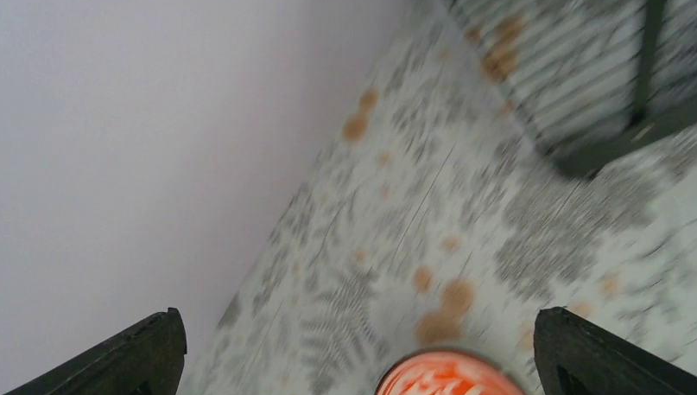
### How much farther off is pixel x=392, y=92 than pixel x=129, y=359? Reply in plain English.
385 mm.

### Range to pixel x=383, y=240? Reply in plain English.
About 409 mm.

### Looking at this photo, would you say pixel x=417, y=290 is nearer to the camera than pixel x=291, y=161? Reply YES or NO.
YES

### How far off is pixel x=96, y=149 from whoever took this picture? Reply in plain English.
331 mm from the camera.

### Tell me if pixel x=17, y=152 is nearer to the camera than 200 mm. Reply YES or NO.
NO

